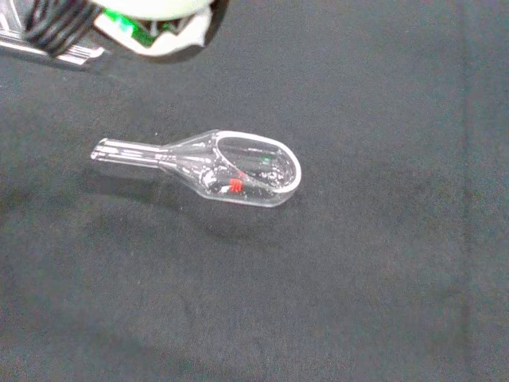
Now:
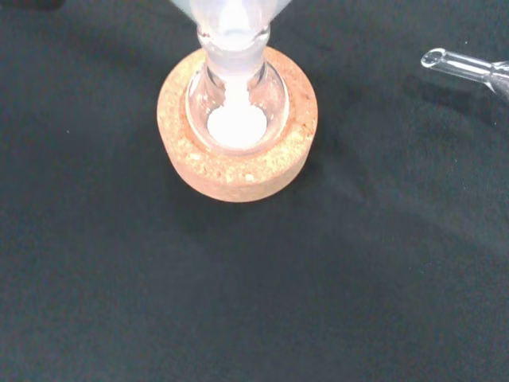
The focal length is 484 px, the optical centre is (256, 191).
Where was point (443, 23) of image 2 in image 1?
[131, 118]
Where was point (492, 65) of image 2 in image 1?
[169, 150]
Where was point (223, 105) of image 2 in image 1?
out of view
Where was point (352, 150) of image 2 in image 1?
[4, 257]
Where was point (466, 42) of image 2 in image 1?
[156, 133]
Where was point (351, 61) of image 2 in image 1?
[20, 163]
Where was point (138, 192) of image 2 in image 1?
out of view
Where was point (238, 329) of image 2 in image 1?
out of view
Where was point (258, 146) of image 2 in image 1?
out of view
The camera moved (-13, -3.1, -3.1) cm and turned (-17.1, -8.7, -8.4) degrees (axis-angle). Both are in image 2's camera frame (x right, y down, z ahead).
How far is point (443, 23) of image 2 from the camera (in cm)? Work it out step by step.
Same point in image 1: (131, 118)
Lens distortion: small
Without the rotation = (131, 118) rotated by (17.1, 8.7, 8.4) degrees = (223, -51)
Parallax in x = 223 - 443 = -220 px
Pixels from centre = 223 - 256 = -33 px
Depth = (focal length * move right - pixels from centre * move ahead) / parallax = (484 * (-13) - (-33) * (-3.1)) / (-220) = (-6292 - 102.3) / (-220) = -6394.3 / (-220) = 29.1 cm
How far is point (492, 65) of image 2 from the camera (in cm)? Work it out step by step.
Same point in image 1: (169, 150)
Lens distortion: small
Without the rotation = (169, 150) rotated by (17.1, 8.7, 8.4) degrees = (258, -10)
Parallax in x = 258 - 492 = -234 px
Pixels from centre = 258 - 256 = 2 px
Depth = (focal length * move right - pixels from centre * move ahead) / parallax = (484 * (-13) - 2 * (-3.1)) / (-234) = (-6292 - (-6.2)) / (-234) = -6285.8 / (-234) = 26.9 cm
